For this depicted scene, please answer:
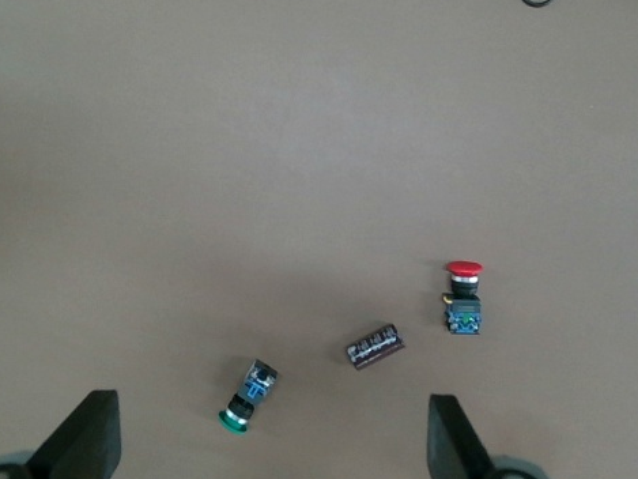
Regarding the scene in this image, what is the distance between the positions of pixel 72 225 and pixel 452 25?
1.634 feet

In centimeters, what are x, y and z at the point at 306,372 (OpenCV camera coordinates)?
(-1.5, 15.7, 63.3)

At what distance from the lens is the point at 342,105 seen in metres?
0.597

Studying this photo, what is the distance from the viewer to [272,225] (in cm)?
61.4

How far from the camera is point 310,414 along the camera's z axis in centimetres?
63.9

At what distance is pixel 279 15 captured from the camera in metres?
0.587

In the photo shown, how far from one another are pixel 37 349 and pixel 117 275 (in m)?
0.137

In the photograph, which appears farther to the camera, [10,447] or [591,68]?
[10,447]

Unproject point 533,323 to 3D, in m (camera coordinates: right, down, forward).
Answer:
(0.251, 0.097, 0.621)

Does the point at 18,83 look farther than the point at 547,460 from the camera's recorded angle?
No

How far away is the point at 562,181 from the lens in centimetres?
60.1

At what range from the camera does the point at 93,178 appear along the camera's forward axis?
61.2 cm

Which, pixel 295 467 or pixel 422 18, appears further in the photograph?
pixel 295 467

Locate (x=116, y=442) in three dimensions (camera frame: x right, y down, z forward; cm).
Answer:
(-5.8, 5.8, 15.3)

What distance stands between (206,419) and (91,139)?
0.361 metres

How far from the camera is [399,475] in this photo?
645 millimetres

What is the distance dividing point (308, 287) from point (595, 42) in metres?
0.429

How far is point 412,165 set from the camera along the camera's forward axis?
60.3cm

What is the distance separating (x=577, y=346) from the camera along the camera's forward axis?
62.3 centimetres

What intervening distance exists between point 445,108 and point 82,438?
0.546 meters

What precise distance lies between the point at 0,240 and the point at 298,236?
0.358 metres
